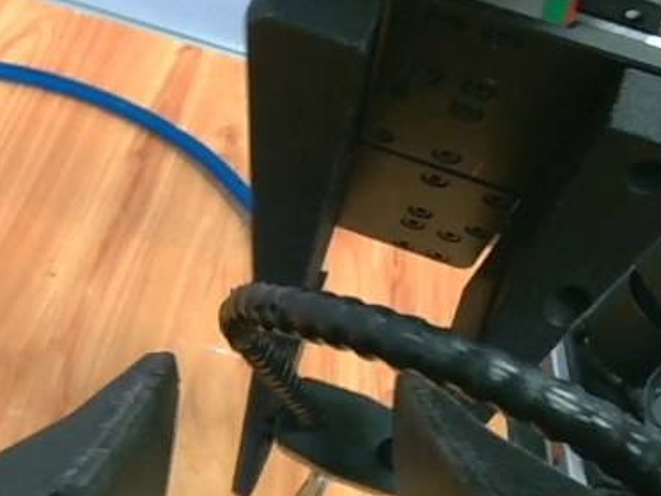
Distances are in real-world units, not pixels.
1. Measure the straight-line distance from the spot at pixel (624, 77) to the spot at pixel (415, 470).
2.8 in.
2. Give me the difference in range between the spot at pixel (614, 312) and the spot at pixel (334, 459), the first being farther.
12.4 in.
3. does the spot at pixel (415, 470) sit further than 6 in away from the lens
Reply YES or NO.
NO.
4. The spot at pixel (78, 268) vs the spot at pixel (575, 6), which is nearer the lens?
The spot at pixel (575, 6).
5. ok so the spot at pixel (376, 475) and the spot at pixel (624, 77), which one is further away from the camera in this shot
The spot at pixel (376, 475).
